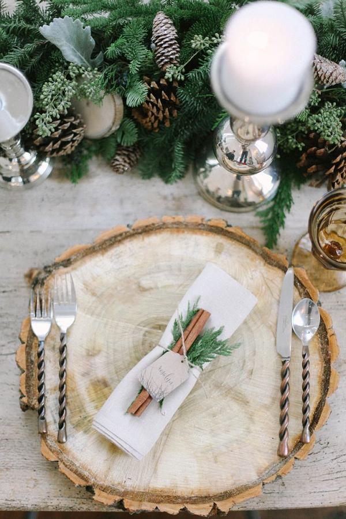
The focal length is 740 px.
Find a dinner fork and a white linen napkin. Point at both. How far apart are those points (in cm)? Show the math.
Dinner fork: at (63, 323), depth ≈ 87.1 cm
White linen napkin: at (125, 392), depth ≈ 83.9 cm
Gap across the image ≈ 10.7 cm
Depth gap = 87.1 − 83.9 = 3.2 cm
Total distance = √(gap across the image² + depth gap²) = √(10.7² + 3.2²) = 11.2 cm
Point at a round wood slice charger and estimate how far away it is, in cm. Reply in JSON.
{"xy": [233, 384], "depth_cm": 86.6}
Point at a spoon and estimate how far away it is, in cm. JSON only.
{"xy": [305, 335], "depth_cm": 86.6}
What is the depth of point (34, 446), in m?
0.89
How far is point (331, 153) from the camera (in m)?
0.90
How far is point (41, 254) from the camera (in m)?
0.95
